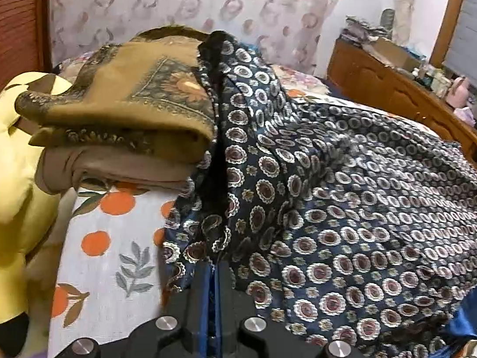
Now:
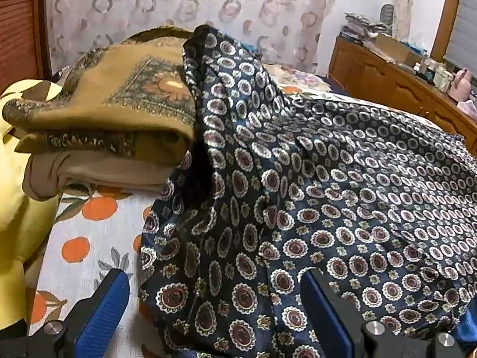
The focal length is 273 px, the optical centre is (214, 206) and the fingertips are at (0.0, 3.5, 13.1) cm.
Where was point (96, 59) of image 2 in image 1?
[109, 55]
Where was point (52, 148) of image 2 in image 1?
[68, 142]
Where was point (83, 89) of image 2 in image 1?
[99, 85]
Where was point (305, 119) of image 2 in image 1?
[311, 122]
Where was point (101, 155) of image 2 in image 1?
[119, 152]
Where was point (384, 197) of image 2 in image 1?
[384, 200]
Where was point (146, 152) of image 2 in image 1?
[164, 149]
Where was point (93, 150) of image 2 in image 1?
[111, 146]
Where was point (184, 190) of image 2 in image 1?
[201, 188]
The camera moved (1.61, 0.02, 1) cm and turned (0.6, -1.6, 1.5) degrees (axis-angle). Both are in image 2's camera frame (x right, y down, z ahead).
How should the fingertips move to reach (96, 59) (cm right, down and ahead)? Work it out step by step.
In image 1: (109, 55)
Lens distortion: too large to triangulate
Depth ≈ 24.4 cm
Right of the camera ≈ -12.8 cm
Down from the camera ≈ -15.9 cm
From the fingertips = (right, down, depth) - fingertips = (-12.8, -15.9, 24.4) - (0.0, 3.5, 13.1) = (-12.8, -19.4, 11.3) cm
Between the fingers? no
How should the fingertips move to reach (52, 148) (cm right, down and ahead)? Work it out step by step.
In image 1: (68, 142)
Lens distortion: too large to triangulate
Depth ≈ 18.7 cm
Right of the camera ≈ -12.9 cm
Down from the camera ≈ -4.7 cm
From the fingertips = (right, down, depth) - fingertips = (-12.9, -4.7, 18.7) - (0.0, 3.5, 13.1) = (-12.9, -8.2, 5.6) cm
Between the fingers? no
